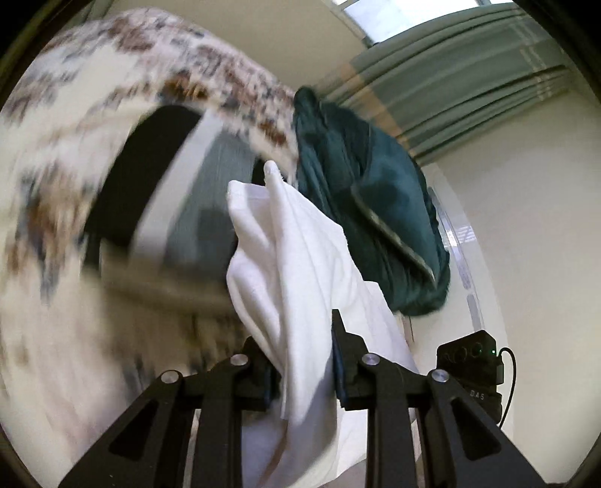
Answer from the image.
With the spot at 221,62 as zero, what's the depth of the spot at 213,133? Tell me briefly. Something like -333 mm.
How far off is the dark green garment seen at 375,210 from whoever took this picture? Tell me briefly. I'd say 550 mm.
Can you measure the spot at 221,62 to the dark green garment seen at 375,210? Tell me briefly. About 753 mm.
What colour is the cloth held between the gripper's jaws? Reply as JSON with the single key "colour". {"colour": "white"}
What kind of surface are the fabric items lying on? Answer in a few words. A patterned, fabric-covered surface
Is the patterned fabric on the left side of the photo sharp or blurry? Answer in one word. Blurry
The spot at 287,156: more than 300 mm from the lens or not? Yes
